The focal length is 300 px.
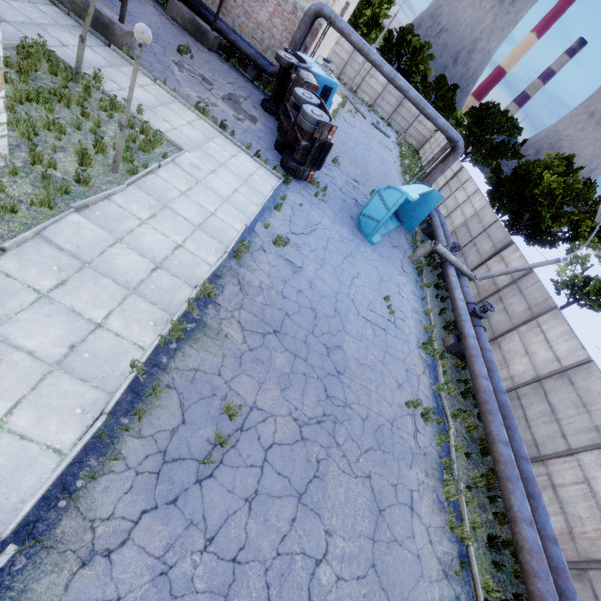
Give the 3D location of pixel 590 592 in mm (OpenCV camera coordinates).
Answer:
(7697, 7747, 7984)

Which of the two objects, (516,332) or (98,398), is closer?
(98,398)

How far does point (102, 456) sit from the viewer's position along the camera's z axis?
181 inches

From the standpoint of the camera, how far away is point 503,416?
1030 cm

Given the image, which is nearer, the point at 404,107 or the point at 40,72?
the point at 40,72

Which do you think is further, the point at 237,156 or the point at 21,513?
the point at 237,156

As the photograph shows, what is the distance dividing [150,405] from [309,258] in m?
7.27

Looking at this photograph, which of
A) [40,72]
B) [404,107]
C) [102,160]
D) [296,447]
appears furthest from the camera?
[404,107]

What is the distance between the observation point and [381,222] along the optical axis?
46.9 feet

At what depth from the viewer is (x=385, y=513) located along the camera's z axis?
269 inches

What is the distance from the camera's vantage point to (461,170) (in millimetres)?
28391

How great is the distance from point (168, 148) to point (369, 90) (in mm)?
40337

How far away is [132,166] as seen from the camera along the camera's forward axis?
8148 mm

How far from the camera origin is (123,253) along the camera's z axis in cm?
679

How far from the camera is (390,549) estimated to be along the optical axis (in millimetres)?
6387

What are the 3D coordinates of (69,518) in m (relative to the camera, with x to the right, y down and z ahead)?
(-3.11, 2.93, 4.03)

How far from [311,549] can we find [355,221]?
44.4 ft

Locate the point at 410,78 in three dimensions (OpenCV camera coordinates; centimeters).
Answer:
(1566, -3153, 4266)

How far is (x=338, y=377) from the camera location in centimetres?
843

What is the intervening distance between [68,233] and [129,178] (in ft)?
8.97

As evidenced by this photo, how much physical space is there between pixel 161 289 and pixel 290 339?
3.47 metres

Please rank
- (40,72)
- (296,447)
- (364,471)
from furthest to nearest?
1. (40,72)
2. (364,471)
3. (296,447)

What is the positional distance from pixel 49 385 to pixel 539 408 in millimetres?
14950
